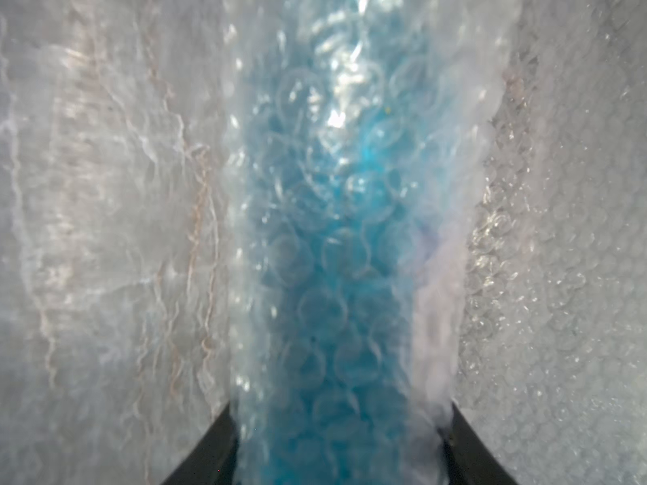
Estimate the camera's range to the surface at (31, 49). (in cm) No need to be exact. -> 8 centimeters
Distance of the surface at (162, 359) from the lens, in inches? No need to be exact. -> 4 inches
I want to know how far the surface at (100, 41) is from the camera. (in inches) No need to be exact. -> 3 inches
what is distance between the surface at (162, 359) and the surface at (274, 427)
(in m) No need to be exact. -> 0.05 meters
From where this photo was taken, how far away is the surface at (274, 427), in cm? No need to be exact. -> 6 centimeters
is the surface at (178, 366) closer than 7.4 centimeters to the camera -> no
